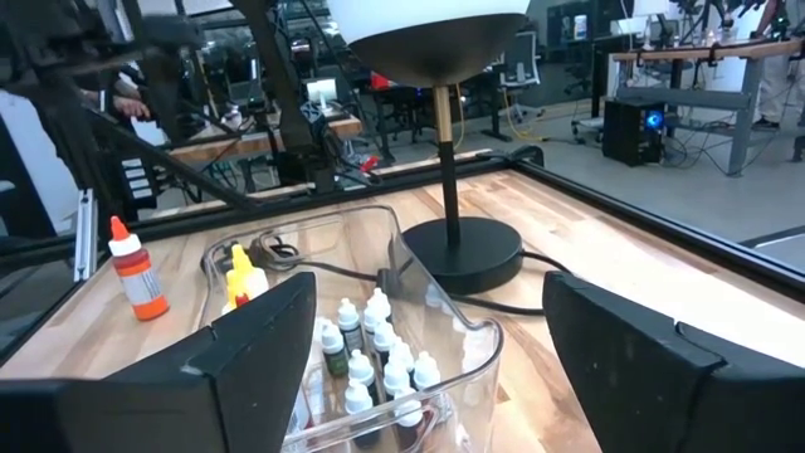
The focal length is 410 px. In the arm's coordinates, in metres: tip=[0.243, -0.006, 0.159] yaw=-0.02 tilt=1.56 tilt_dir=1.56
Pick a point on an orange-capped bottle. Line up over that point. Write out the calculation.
Orange-capped bottle: at (130, 256)
Going straight down, the gripper lands: below the image
Error right in the image: about -0.322 m
Error up in the image: about 0.298 m
Image right, in the arm's axes = (cos(yaw), sin(yaw)) = (cos(-0.02), sin(-0.02)) = (1.000, -0.020)
Image up, in the arm's axes = (-sin(yaw), cos(yaw)) = (0.020, 1.000)
Move = error right * image right + error up * image up = -0.322 * (1.000, -0.020) + 0.298 * (0.020, 1.000) = (-0.316, 0.304) m
New position = tip + move = (0.243, -0.006) + (-0.316, 0.304) = (-0.073, 0.298) m
Distance to move = sqrt((-0.316)^2 + 0.304^2) = 0.438 m
Lined up before the move (within 0.02 m)? 0.438 >= 0.02, so no
